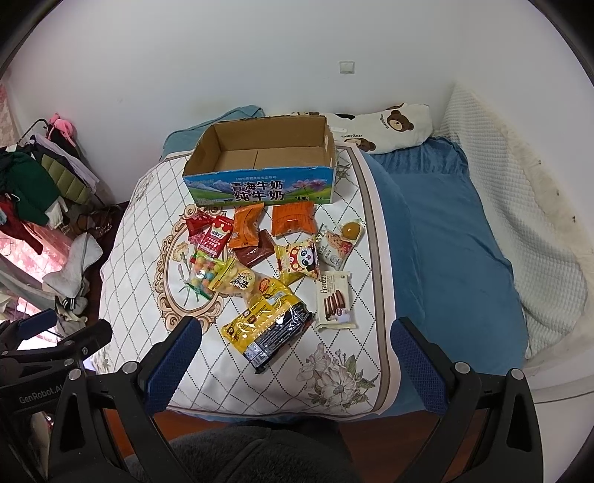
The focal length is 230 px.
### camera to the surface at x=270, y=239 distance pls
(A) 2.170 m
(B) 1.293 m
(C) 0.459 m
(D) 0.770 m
C

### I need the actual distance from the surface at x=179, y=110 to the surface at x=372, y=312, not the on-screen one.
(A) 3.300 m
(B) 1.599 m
B

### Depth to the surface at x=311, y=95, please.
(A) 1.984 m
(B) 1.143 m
B

